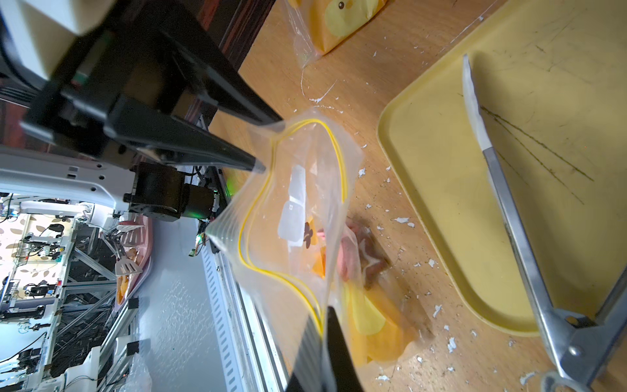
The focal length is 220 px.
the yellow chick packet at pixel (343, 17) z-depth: 12.1 inches
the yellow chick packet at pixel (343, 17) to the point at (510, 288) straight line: 13.7 inches
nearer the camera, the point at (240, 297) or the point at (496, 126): The point at (496, 126)
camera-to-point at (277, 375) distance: 11.0 inches
